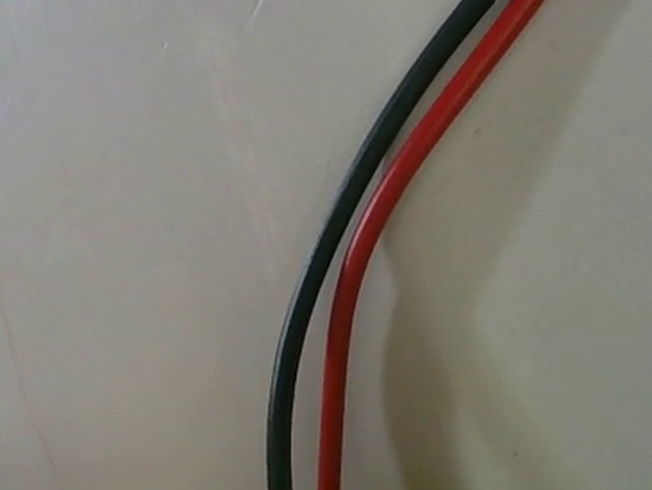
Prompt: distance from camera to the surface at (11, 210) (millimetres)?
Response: 114 millimetres, roughly.

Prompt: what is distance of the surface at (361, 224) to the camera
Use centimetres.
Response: Its depth is about 9.2 centimetres.

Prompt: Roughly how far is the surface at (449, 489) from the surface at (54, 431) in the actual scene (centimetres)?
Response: roughly 6.7 centimetres

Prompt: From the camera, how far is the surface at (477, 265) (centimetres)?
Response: Roughly 9.1 centimetres.

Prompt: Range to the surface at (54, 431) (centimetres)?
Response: About 11.7 centimetres.

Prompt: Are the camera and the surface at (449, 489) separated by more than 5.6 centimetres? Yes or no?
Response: Yes.

